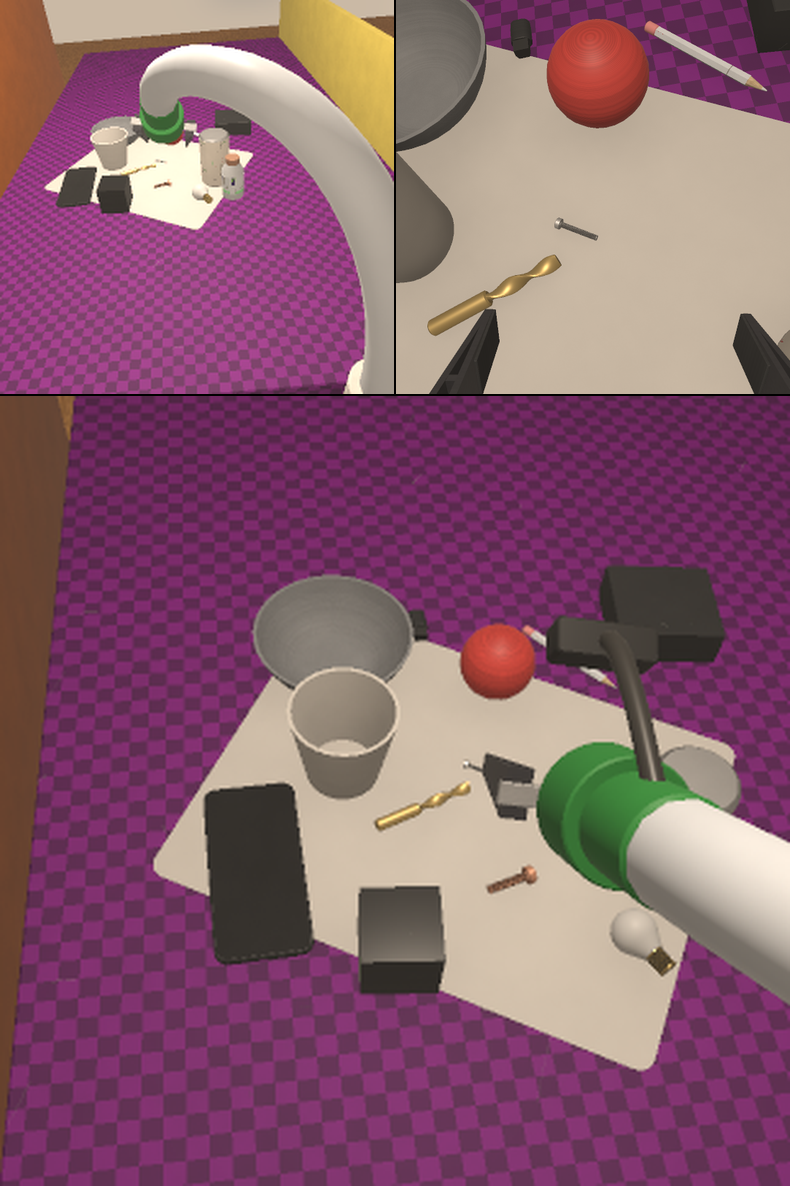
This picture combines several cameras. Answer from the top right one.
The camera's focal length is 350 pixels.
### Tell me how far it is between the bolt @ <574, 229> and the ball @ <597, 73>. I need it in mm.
98 mm

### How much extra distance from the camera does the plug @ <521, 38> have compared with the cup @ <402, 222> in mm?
108 mm

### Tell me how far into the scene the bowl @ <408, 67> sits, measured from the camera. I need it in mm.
304 mm

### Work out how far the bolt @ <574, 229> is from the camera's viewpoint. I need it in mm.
230 mm

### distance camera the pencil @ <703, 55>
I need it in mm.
262 mm

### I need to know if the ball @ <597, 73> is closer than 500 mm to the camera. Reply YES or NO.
YES

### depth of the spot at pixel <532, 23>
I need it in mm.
309 mm

